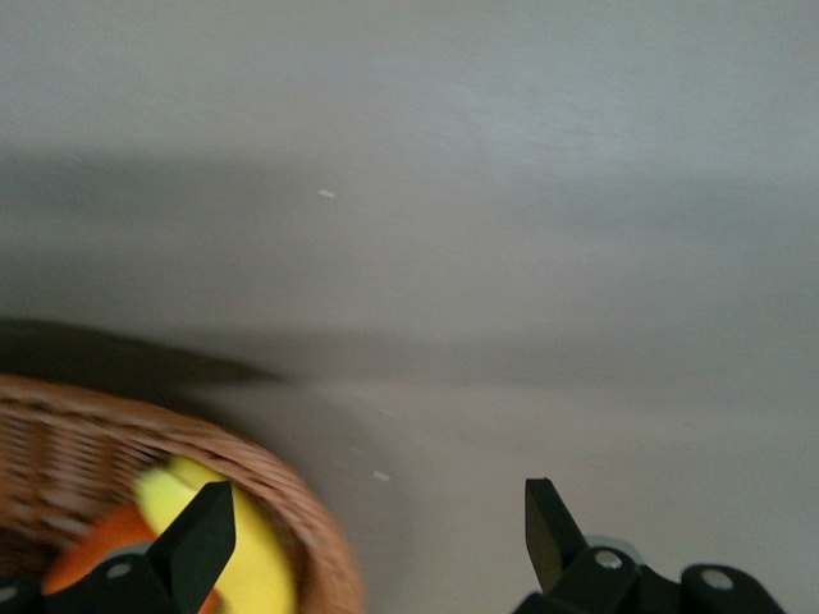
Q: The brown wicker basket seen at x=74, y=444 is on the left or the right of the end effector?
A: left
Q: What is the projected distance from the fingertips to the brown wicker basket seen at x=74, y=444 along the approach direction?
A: roughly 0.105 metres
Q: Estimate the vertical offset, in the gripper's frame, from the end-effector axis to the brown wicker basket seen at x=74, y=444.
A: 0.027 metres down
